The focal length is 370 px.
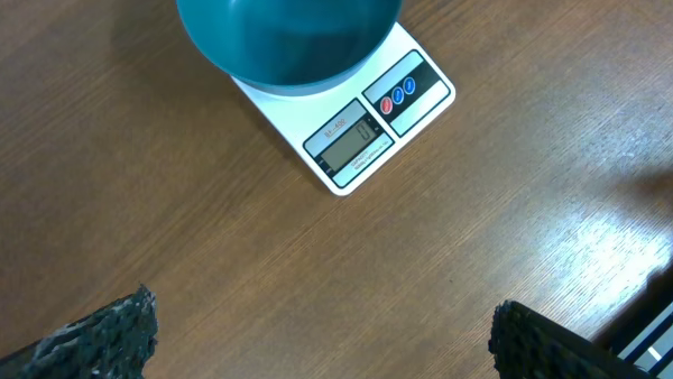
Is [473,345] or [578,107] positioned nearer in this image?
[473,345]

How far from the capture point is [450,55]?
36.5 cm

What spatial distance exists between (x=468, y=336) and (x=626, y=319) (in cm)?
14.8

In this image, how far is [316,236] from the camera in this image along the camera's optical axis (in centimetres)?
34.3

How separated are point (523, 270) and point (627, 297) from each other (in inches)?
3.91

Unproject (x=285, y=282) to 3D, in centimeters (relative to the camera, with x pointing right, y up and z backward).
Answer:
(-4.8, -8.6, -33.8)

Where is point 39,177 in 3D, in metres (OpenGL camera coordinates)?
(-0.291, 0.012, -0.348)

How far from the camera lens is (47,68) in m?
0.361

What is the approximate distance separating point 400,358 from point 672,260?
271 millimetres

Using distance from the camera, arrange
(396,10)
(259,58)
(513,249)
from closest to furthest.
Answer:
(396,10) < (259,58) < (513,249)

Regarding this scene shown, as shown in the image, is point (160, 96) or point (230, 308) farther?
point (160, 96)

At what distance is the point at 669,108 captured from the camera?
1.184 ft

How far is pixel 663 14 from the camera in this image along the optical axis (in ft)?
1.222

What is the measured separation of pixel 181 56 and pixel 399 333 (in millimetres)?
344

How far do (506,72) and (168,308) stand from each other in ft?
1.307

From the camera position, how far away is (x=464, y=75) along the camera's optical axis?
0.363 m

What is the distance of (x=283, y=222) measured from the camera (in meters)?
0.345

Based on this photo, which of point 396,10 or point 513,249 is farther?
point 513,249

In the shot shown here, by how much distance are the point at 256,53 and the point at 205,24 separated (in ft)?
0.164

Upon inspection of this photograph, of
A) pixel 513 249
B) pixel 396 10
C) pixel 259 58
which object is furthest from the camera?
pixel 513 249

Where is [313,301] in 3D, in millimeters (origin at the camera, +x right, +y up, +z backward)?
(-21, -103, -336)

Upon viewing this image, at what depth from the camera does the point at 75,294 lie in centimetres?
33.5

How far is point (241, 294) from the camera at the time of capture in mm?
337
